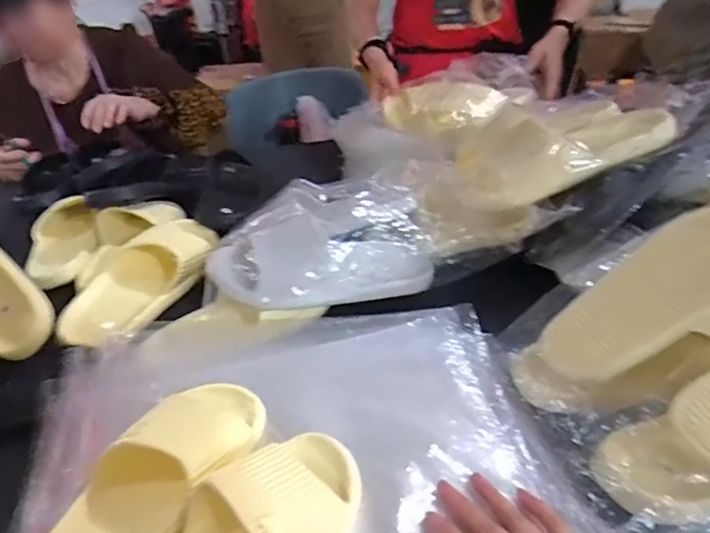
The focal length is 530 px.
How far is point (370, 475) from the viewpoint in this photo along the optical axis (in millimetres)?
456

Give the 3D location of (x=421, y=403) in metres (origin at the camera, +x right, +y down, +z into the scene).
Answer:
(0.063, 0.130, 0.509)

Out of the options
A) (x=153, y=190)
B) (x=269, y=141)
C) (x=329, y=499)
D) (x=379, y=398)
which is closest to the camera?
(x=329, y=499)

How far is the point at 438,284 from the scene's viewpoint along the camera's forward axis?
668 mm

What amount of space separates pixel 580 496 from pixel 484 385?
0.401ft

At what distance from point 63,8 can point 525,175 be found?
97.8cm

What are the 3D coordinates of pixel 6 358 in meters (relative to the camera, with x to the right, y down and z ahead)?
(-0.358, 0.095, 0.526)

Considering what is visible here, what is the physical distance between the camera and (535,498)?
0.444 meters

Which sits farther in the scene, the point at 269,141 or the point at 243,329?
the point at 269,141

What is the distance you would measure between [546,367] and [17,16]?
1111 mm

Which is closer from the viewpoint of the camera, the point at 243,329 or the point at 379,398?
the point at 379,398

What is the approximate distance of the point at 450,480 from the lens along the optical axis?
454 mm

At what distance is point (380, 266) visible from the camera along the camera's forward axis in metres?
0.615

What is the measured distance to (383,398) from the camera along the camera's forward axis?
20.09 inches

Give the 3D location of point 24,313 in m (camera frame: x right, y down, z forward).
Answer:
(-0.348, 0.049, 0.540)

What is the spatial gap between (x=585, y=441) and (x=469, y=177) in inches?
12.52

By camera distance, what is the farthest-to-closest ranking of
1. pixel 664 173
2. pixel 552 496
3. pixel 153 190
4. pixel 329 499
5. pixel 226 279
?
1. pixel 153 190
2. pixel 664 173
3. pixel 226 279
4. pixel 552 496
5. pixel 329 499

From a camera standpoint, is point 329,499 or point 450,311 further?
point 450,311

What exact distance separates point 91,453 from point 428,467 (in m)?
0.297

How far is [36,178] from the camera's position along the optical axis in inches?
36.64

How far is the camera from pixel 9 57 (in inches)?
40.87

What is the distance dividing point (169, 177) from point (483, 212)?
0.490 metres

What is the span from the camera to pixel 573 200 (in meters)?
0.630
